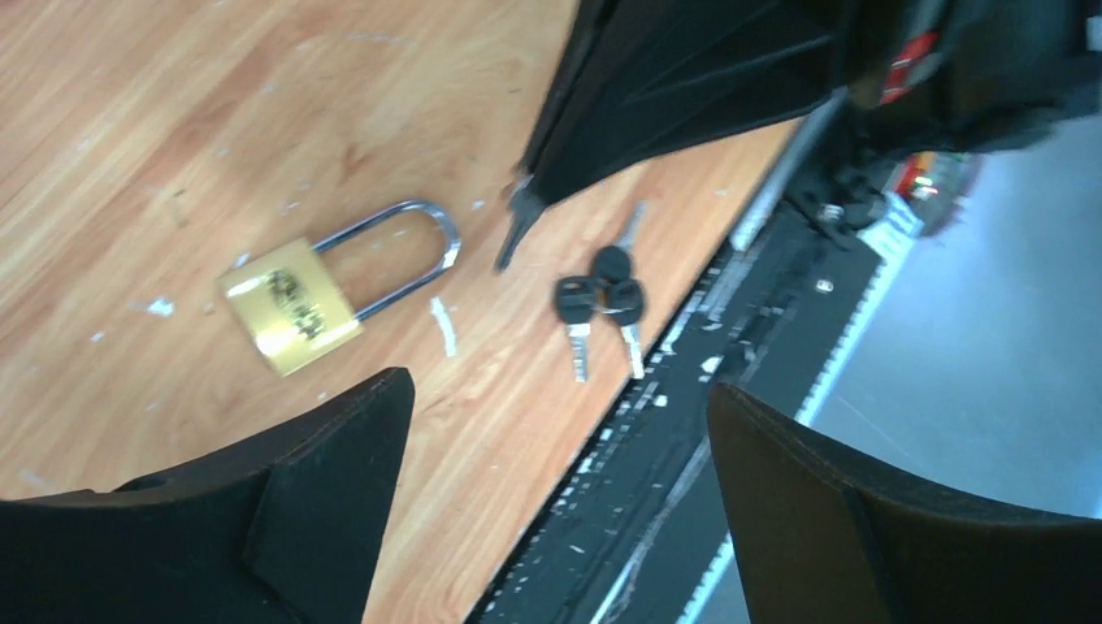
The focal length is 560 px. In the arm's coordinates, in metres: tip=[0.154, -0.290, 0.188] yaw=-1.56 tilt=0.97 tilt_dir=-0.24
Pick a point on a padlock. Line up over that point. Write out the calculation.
Padlock: pixel (289, 302)
Spot straight below the gripper: (455, 364)
Offset right in the image ≈ -0.085 m
Offset up in the image ≈ 0.030 m
Image right, in the arm's axes = (cos(yaw), sin(yaw)) = (cos(-1.56), sin(-1.56)) = (0.011, -1.000)
Image up, in the arm's axes = (-sin(yaw), cos(yaw)) = (1.000, 0.011)
Move = offset right × image right + offset up × image up = -0.085 × (0.011, -1.000) + 0.030 × (1.000, 0.011) = (0.029, 0.085) m
Goal = tip + move = (0.154, -0.290) + (0.029, 0.085) = (0.183, -0.205) m
Length of the move = √(0.029² + 0.085²) = 0.090 m
Lined up already (within 0.02 m)? 0.090 ≥ 0.02, so no
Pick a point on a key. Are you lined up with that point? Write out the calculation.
Key: pixel (576, 289)
Spot straight below the gripper: (455, 364)
Offset right in the image ≈ 0.070 m
Offset up in the image ≈ 0.045 m
Image right, in the arm's axes = (cos(yaw), sin(yaw)) = (cos(-1.56), sin(-1.56)) = (0.011, -1.000)
Image up, in the arm's axes = (-sin(yaw), cos(yaw)) = (1.000, 0.011)
Move = offset right × image right + offset up × image up = 0.070 × (0.011, -1.000) + 0.045 × (1.000, 0.011) = (0.046, -0.070) m
Goal = tip + move = (0.154, -0.290) + (0.046, -0.070) = (0.200, -0.360) m
Length of the move = √(0.046² + (-0.070)²) = 0.084 m
Lined up (within 0.02 m)? 0.084 ≥ 0.02, so no
